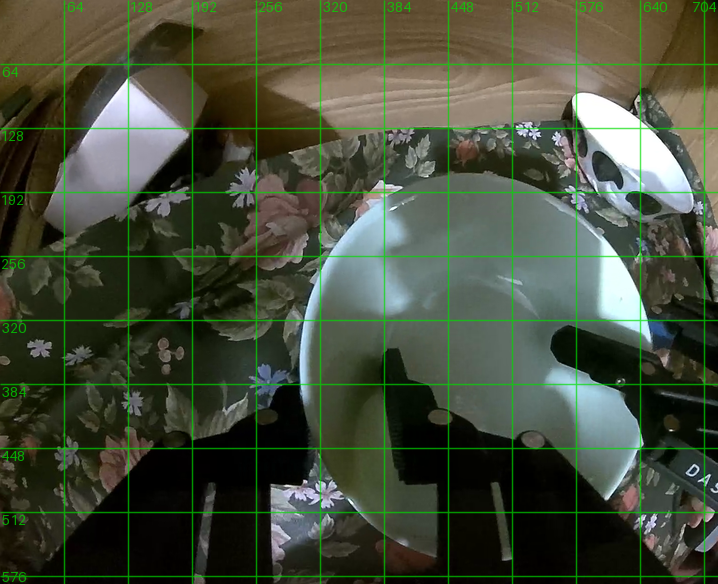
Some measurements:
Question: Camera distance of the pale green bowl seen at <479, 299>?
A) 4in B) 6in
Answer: B

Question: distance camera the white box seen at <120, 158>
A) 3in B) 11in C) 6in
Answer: A

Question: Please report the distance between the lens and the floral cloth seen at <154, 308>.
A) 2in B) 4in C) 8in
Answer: B

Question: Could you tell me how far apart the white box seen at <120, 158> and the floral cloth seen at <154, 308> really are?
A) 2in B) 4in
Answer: A

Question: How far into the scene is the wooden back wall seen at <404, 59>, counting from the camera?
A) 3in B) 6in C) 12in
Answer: B

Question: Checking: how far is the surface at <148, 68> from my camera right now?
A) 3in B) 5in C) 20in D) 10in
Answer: A

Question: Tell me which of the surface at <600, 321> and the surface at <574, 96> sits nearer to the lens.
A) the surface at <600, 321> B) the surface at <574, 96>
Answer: A

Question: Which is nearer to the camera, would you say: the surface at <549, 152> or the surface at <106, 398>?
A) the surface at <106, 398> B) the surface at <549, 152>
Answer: A

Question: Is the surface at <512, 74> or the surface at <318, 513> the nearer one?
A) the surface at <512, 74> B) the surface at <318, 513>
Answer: B

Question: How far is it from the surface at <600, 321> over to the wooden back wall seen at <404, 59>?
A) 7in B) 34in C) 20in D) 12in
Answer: A

